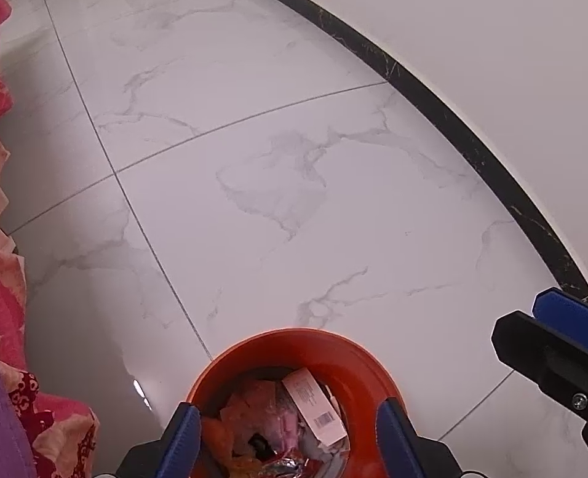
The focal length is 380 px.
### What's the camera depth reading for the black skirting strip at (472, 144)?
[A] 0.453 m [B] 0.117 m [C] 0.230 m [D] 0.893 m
D

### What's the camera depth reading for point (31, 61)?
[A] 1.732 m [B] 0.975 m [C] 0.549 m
B

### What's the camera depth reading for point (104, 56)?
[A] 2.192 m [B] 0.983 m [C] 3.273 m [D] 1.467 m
B

